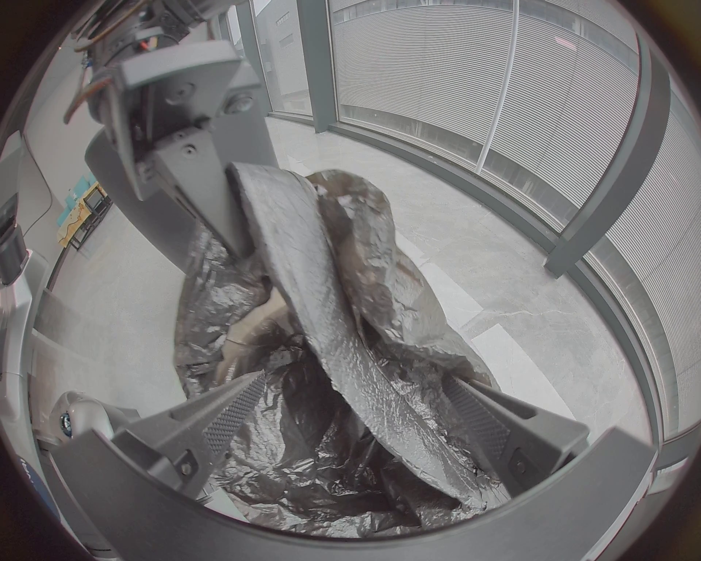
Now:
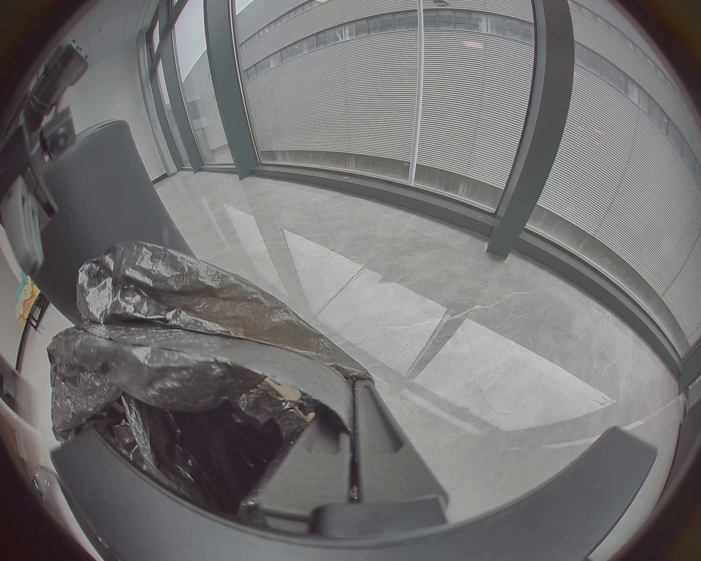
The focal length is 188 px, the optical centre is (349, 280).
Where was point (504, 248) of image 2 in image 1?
[559, 269]
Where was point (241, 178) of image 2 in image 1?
[317, 132]
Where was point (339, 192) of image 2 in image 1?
[421, 169]
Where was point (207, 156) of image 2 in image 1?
[276, 102]
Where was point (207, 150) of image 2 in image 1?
[276, 95]
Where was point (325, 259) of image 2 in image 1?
[408, 234]
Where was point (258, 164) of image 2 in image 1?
[336, 121]
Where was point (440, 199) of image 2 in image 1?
[515, 204]
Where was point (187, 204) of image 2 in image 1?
hidden
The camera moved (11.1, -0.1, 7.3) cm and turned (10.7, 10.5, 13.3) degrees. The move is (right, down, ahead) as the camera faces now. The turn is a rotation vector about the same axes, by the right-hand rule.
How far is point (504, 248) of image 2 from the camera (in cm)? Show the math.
In image 1: (559, 269)
Lens distortion: too large to triangulate
Depth ≈ 44.4 cm
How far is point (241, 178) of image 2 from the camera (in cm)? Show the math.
In image 1: (317, 132)
Lens distortion: too large to triangulate
Depth ≈ 109.2 cm
